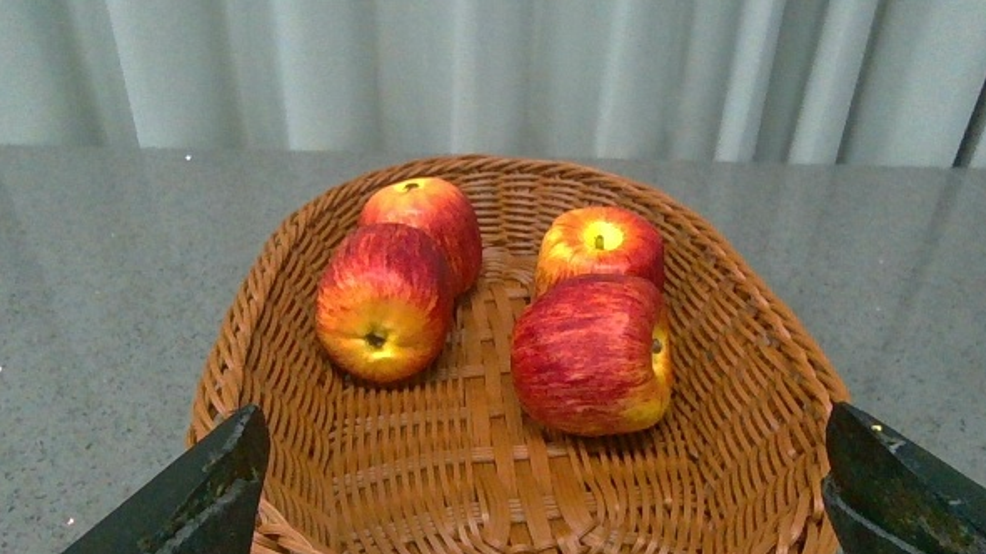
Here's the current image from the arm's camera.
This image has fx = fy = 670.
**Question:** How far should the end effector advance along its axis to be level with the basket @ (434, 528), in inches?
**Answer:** 3.6 in

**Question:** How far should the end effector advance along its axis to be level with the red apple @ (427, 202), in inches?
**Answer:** 9.9 in

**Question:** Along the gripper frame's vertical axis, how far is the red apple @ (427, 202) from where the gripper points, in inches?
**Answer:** down 3.0 in

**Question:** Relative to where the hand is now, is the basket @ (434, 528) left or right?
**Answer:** left

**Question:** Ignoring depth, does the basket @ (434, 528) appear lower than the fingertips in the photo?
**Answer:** yes

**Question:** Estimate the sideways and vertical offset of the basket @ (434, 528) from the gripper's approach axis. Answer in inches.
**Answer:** left 1.0 in, down 5.5 in

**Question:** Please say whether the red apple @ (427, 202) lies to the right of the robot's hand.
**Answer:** no

